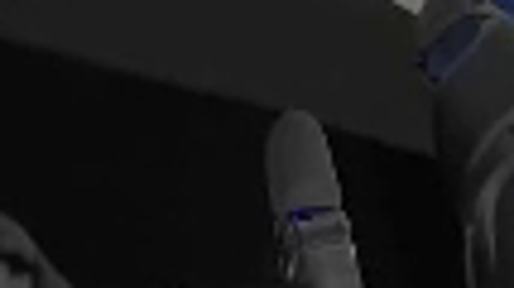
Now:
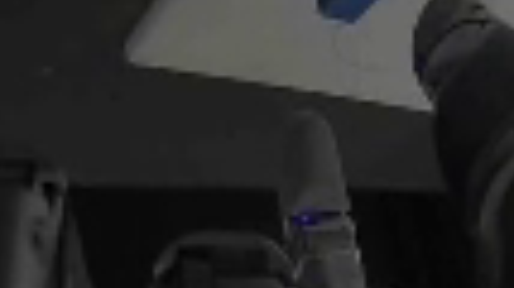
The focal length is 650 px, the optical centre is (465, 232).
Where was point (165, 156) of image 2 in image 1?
out of view
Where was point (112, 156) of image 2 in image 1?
out of view
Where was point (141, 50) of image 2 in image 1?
out of view
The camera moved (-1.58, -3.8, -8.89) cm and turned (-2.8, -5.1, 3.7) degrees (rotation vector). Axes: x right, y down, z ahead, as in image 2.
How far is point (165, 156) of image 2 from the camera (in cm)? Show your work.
Same point in image 1: out of view, so can't triangulate
Estimated depth ≈ 26.5 cm
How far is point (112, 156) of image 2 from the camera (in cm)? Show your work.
Same point in image 1: out of view, so can't triangulate
Estimated depth ≈ 24.8 cm
